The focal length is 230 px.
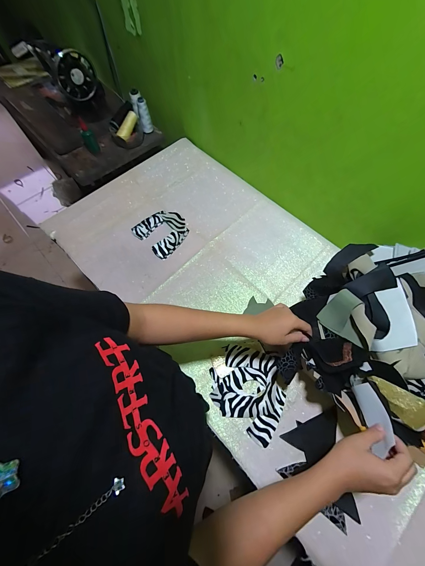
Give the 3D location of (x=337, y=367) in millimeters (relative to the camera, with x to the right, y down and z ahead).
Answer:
(230, 156, 423)

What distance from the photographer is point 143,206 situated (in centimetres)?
76.0

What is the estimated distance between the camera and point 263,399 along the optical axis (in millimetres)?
517

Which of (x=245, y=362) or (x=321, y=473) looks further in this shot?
(x=245, y=362)

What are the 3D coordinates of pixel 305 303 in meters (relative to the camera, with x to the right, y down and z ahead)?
(0.202, 0.044, 0.502)

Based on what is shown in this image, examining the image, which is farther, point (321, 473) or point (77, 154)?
point (77, 154)

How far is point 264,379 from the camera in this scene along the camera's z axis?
1.766 ft

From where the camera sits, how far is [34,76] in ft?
3.190

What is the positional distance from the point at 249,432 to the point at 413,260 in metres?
0.478

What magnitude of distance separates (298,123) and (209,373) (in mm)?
650

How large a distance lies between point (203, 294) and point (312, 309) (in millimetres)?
282

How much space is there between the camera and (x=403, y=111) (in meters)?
0.405

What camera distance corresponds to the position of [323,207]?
2.012 ft

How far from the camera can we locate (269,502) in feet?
1.036

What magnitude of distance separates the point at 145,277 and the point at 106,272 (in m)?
0.115

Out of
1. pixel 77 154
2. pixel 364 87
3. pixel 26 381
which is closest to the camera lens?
pixel 26 381

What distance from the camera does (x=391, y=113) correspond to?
1.364 ft

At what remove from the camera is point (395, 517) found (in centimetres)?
43.0

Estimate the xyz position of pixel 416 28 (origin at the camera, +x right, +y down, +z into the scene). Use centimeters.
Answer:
(30.6, -38.3, 34.6)

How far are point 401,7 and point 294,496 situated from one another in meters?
0.729

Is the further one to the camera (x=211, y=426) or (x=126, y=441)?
(x=211, y=426)

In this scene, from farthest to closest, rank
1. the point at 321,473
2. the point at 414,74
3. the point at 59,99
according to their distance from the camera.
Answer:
the point at 59,99, the point at 414,74, the point at 321,473

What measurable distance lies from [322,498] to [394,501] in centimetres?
27.1
